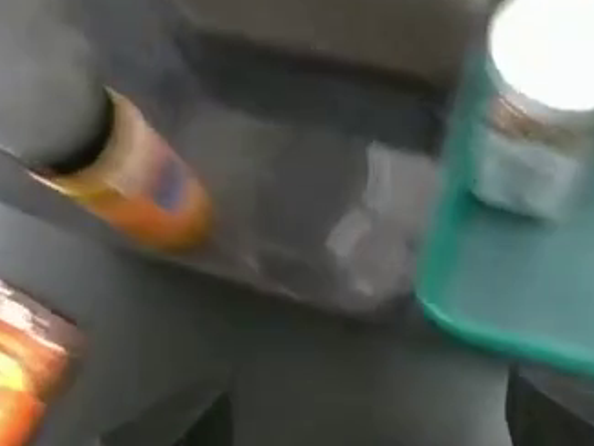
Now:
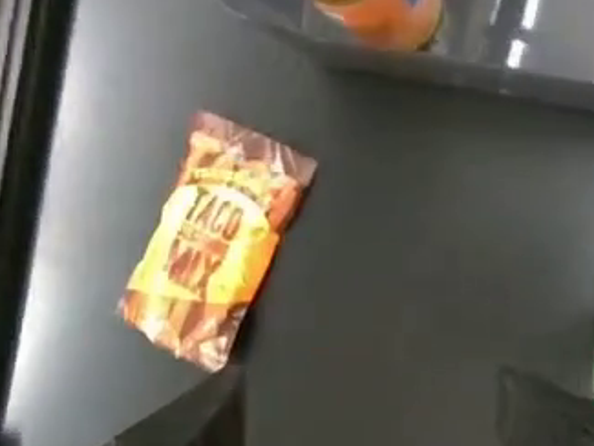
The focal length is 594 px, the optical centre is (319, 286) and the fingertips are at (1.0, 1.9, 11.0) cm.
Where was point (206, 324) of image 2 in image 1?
out of view
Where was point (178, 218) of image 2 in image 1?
out of view
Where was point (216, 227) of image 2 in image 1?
out of view
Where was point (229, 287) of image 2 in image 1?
out of view
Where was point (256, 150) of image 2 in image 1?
[26, 314]
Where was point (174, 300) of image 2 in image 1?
out of view
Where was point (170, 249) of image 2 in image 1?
out of view
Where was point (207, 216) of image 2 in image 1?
out of view
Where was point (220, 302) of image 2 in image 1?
out of view
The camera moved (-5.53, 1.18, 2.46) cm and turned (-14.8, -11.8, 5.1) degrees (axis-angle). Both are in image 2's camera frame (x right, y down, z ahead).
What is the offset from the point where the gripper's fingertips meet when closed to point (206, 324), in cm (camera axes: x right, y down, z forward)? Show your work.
Same point in image 1: out of view, so can't triangulate
Depth ≈ 31.0 cm
Right of the camera = (x − centre x) × depth ÷ focal length = (206 − 319) × 31.0 ÷ 594 = -5.9 cm
Down from the camera = (y − centre y) × depth ÷ focal length = (324 − 286) × 31.0 ÷ 594 = 2.0 cm
From the fingertips = (right, down, depth) − fingertips = (-5.9, 2.0, 31.0) − (1.0, 1.9, 11.0) = (-6.9, 0.1, 20.0) cm
Between the fingers? no
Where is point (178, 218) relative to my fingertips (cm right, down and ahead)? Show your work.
Same point in image 1: out of view, so can't triangulate
Depth ≈ 31.6 cm
Right of the camera = (x − centre x) × depth ÷ focal length = (178 − 319) × 31.6 ÷ 594 = -7.5 cm
Down from the camera = (y − centre y) × depth ÷ focal length = (218 − 286) × 31.6 ÷ 594 = -3.6 cm
From the fingertips = (right, down, depth) − fingertips = (-7.5, -3.6, 31.6) − (1.0, 1.9, 11.0) = (-8.5, -5.5, 20.6) cm
Between the fingers? no
